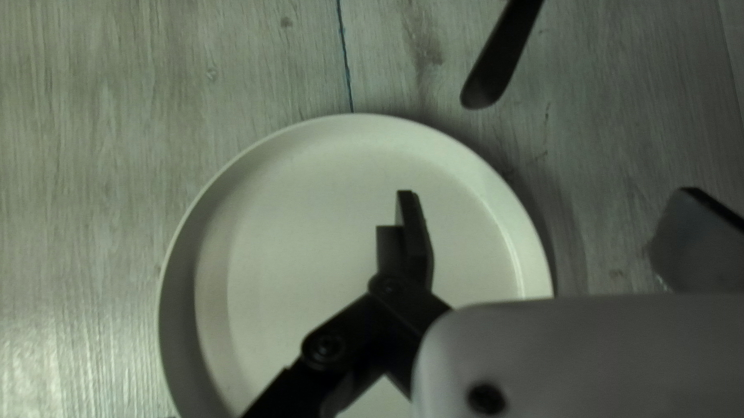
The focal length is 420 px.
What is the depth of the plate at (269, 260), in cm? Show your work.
True size ~ 23.6 cm
Edges: (159, 311), (503, 180)
Size in pixels = sqrt((503 - 159)**2 + (311 - 180)**2) = 368 px
Distance = focal length * true size / size in pixels = 420 * 23.6 / 368 = 26.9 cm
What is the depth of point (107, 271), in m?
0.28
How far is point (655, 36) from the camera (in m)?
0.33
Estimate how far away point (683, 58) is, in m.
0.33
